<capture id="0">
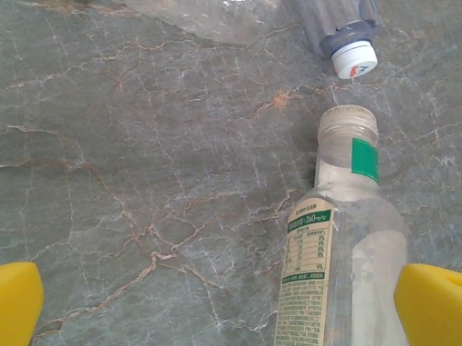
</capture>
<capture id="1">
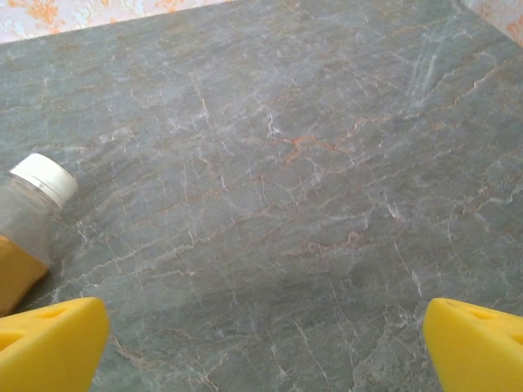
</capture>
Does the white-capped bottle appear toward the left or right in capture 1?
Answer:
Left.
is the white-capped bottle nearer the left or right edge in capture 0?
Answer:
Right.
